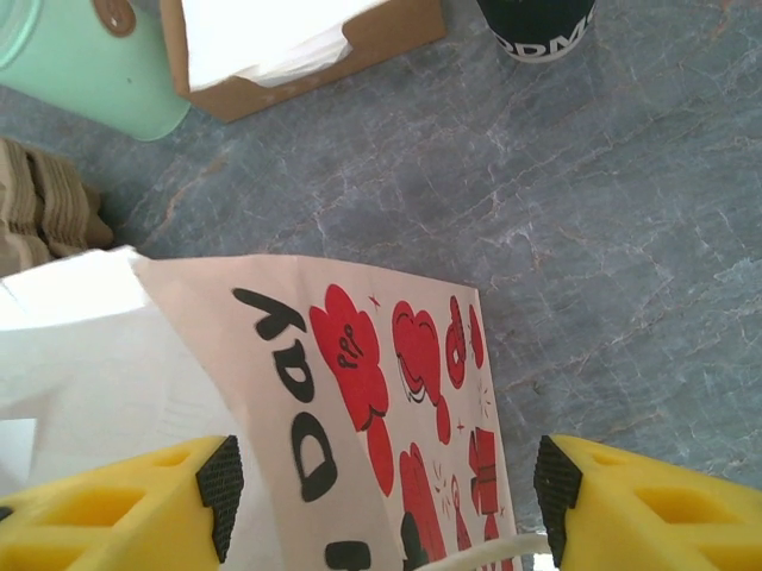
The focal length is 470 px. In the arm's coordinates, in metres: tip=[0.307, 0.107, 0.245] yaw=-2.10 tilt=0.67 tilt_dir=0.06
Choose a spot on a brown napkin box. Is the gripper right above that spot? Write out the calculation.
Brown napkin box: pixel (298, 46)
Where the gripper would land: (526, 364)
Gap right in the picture ≈ -0.148 m
Gap up in the picture ≈ 0.225 m
Picture right, in the arm's axes = (cos(yaw), sin(yaw)) = (cos(-2.10), sin(-2.10)) = (-0.505, -0.863)
Picture up, in the arm's axes = (-sin(yaw), cos(yaw)) = (0.863, -0.505)
Move = gap right * picture right + gap up * picture up = -0.148 * (-0.505, -0.863) + 0.225 * (0.863, -0.505) = (0.269, 0.014) m
Target = tip + move = (0.307, 0.107) + (0.269, 0.014) = (0.576, 0.121) m
Distance to move = sqrt(0.269^2 + 0.014^2) = 0.269 m
Lined up (within 0.02 m)? 0.269 >= 0.02, so no
